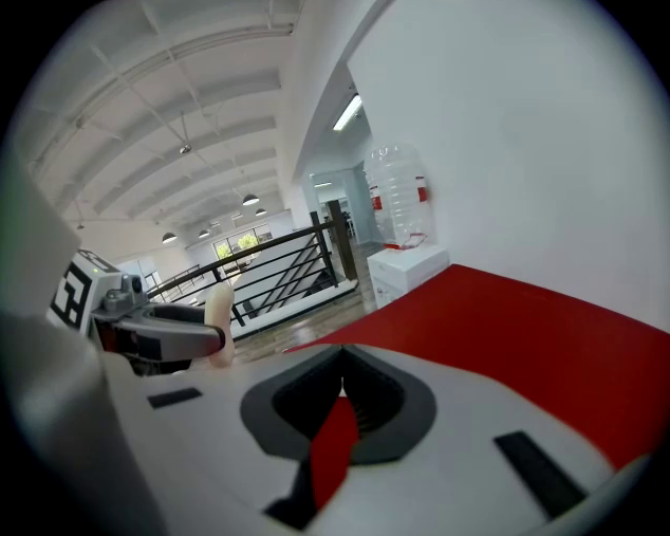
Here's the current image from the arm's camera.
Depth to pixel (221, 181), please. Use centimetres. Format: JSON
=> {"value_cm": 441.1}
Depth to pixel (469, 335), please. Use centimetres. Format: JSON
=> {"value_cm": 31.2}
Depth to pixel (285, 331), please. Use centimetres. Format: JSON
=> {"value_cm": 188.5}
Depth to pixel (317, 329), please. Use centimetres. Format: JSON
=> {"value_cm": 177.2}
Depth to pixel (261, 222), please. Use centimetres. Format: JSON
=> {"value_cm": 506.8}
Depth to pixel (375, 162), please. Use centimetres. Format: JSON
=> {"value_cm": 56.7}
